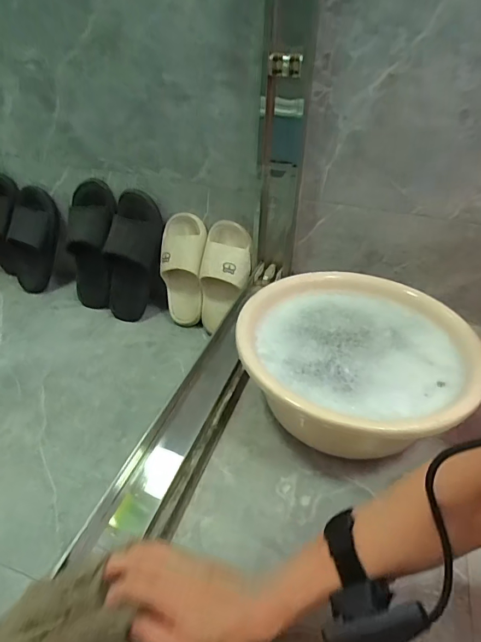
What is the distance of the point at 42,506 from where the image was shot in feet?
1.894

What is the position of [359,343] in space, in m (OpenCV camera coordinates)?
(0.160, 0.030, 0.568)

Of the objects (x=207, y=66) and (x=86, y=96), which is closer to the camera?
(x=207, y=66)

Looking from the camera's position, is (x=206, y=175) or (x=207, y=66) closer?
(x=207, y=66)

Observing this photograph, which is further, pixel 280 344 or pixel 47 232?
pixel 47 232

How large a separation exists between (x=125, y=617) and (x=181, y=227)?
66.7 centimetres

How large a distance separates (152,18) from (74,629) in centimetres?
79.3

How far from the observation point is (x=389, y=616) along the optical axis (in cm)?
27.8

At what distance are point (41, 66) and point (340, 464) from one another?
2.851 feet

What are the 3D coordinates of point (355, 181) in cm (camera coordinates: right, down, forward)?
(19.1, -23.2, 70.7)

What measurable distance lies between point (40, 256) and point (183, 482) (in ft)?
2.293

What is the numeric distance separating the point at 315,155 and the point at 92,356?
547 mm

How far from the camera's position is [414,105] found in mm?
620

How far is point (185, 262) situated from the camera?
0.828m

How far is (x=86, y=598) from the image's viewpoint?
35.5 cm

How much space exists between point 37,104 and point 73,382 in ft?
1.841

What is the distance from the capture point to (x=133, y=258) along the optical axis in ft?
2.748

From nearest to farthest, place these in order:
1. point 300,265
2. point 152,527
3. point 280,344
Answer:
point 152,527 < point 280,344 < point 300,265

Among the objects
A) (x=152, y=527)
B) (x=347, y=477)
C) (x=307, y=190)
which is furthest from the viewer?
(x=307, y=190)

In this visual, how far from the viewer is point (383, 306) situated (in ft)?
2.060

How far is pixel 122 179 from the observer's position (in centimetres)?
87.2

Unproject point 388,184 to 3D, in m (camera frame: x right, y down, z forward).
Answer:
(0.245, -0.225, 0.697)

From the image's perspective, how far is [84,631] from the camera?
1.093 ft
